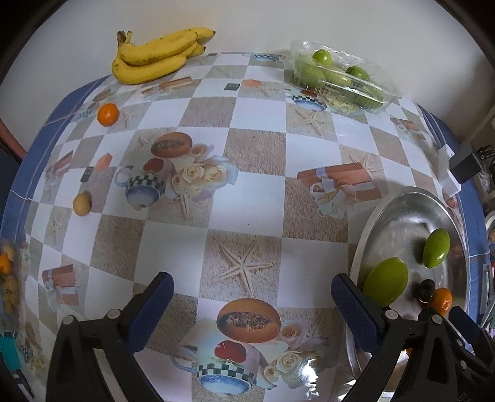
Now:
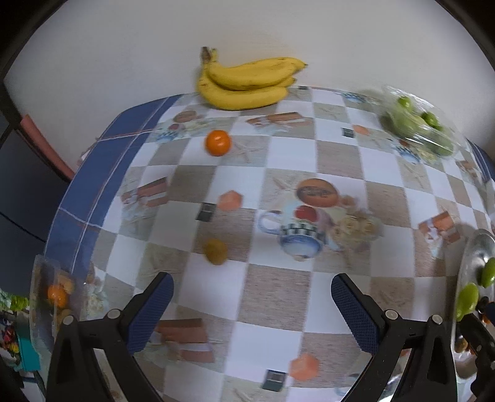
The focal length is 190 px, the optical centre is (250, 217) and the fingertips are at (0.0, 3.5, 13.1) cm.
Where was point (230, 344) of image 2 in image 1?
[86, 288]
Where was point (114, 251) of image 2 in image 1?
[36, 217]
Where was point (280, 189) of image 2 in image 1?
[140, 146]
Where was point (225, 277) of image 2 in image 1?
[86, 226]
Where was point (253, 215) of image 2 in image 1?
[114, 171]
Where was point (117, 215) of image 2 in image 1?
[41, 188]
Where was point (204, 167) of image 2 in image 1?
[96, 137]
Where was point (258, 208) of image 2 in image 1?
[118, 165]
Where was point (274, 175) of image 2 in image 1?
[140, 135]
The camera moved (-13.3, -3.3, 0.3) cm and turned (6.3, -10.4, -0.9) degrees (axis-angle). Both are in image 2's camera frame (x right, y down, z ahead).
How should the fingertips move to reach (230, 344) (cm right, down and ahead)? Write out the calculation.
In image 1: (86, 288)
Lens distortion: too large to triangulate
Depth ≈ 15.5 cm
Right of the camera ≈ -2.0 cm
Down from the camera ≈ 12.4 cm
From the fingertips = (right, down, depth) - fingertips = (-2.0, 12.4, 15.5) - (0.0, 3.5, 13.1) = (-2.0, 8.9, 2.4) cm
Between the fingers? no
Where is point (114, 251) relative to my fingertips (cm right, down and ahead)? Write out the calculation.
In image 1: (36, 217)
Lens distortion: too large to triangulate
Depth ≈ 21.8 cm
Right of the camera ≈ -19.5 cm
Down from the camera ≈ 4.8 cm
From the fingertips = (right, down, depth) - fingertips = (-19.5, 4.8, 21.8) - (0.0, 3.5, 13.1) = (-19.5, 1.3, 8.7) cm
Between the fingers? no
